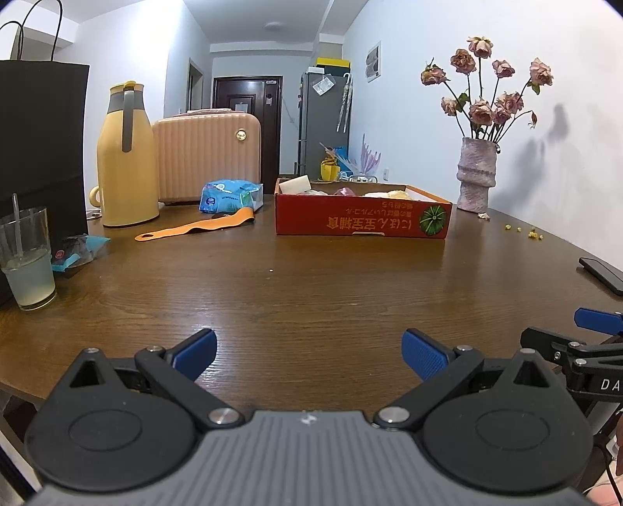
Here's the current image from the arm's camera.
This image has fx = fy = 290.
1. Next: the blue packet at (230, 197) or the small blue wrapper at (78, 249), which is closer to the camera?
the small blue wrapper
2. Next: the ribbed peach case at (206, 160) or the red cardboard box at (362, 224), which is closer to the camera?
the red cardboard box
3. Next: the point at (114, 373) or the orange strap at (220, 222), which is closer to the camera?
the point at (114, 373)
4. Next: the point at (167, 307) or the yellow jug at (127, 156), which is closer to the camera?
the point at (167, 307)
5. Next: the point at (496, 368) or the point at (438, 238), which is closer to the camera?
the point at (496, 368)
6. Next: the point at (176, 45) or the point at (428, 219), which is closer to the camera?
the point at (428, 219)
